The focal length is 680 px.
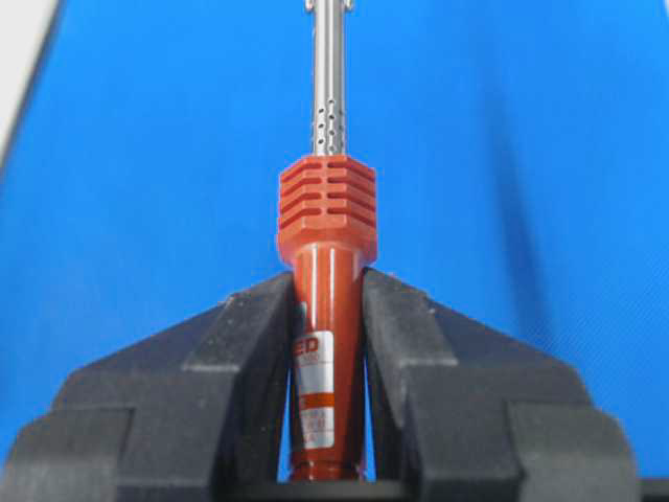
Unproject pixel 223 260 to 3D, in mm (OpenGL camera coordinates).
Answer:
(-43, 0, -275)

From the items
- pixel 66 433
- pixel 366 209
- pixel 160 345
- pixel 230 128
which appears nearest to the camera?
pixel 66 433

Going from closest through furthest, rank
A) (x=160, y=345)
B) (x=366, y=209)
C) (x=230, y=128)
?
(x=160, y=345) → (x=366, y=209) → (x=230, y=128)

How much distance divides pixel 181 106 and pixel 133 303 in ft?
0.355

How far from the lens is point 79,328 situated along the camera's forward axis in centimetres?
27.1

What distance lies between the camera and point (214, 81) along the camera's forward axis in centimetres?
33.2

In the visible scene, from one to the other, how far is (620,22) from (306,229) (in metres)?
0.217

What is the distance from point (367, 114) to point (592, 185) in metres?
0.099

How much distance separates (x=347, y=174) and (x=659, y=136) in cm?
16.3

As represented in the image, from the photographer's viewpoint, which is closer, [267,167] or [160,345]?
[160,345]

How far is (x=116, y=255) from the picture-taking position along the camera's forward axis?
0.288 m

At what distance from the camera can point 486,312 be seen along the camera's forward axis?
23.7 cm

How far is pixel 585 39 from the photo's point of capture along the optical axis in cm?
29.0

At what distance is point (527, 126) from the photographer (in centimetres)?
27.4

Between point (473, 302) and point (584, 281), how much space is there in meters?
0.039

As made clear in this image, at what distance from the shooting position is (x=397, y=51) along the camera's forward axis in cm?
31.3

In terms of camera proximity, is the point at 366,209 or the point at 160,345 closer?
the point at 160,345

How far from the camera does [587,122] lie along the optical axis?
0.268m

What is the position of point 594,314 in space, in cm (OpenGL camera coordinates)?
(8.8, -1.8, -22.8)

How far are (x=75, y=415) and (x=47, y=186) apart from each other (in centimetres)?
27.3

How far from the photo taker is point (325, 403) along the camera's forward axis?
13.3 centimetres

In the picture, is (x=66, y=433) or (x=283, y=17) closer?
(x=66, y=433)

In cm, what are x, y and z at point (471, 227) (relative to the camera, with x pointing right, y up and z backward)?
(5.3, 1.3, -25.6)
